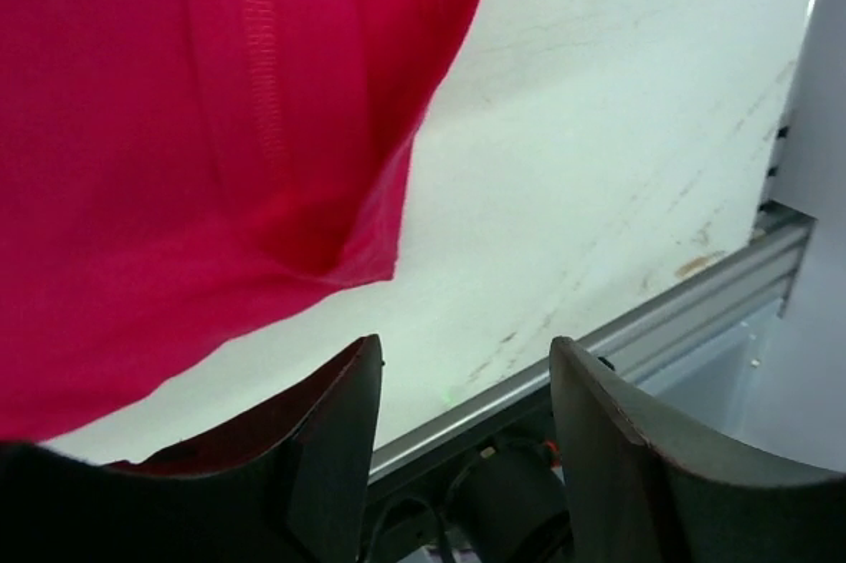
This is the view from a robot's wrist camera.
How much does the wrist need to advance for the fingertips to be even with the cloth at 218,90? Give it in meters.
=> 0.070 m
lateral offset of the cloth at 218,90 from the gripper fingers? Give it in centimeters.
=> 7.4 cm to the left
